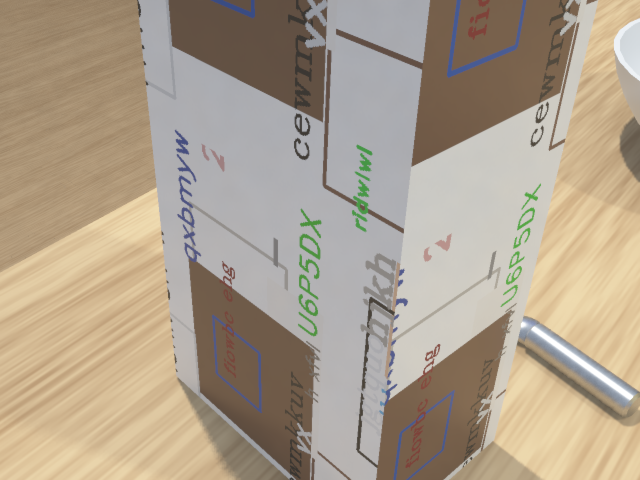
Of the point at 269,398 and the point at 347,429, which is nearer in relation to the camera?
the point at 347,429

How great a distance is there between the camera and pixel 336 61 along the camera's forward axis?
0.161 meters

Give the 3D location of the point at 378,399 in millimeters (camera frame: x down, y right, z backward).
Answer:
(40, 15, -197)

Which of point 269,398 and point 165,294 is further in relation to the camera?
point 165,294

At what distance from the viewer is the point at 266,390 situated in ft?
0.787

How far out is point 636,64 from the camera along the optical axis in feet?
1.472

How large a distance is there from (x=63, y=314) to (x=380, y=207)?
190mm

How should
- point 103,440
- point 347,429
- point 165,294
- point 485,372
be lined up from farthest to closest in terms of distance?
point 165,294, point 103,440, point 485,372, point 347,429

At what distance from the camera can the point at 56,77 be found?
7.669 feet

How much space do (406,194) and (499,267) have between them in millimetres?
58

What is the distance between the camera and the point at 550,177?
0.205m

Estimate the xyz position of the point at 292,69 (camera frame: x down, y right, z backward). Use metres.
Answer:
(-0.037, -0.006, -0.172)

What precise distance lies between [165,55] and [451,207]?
8.8 cm

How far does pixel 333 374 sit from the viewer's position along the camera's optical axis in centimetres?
20.8

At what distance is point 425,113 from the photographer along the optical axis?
15.2 centimetres

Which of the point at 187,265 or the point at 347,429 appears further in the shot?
the point at 187,265

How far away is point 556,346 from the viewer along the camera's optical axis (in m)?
0.293

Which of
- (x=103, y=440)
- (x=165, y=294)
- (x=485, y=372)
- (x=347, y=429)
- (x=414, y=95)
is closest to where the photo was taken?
(x=414, y=95)

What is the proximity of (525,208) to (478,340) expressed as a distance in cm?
4.1

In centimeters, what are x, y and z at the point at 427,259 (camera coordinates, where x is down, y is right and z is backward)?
(0.4, 2.4, -17.8)

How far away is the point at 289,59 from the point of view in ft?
0.563

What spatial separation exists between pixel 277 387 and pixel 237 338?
0.020 metres

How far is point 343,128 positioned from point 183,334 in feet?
0.417
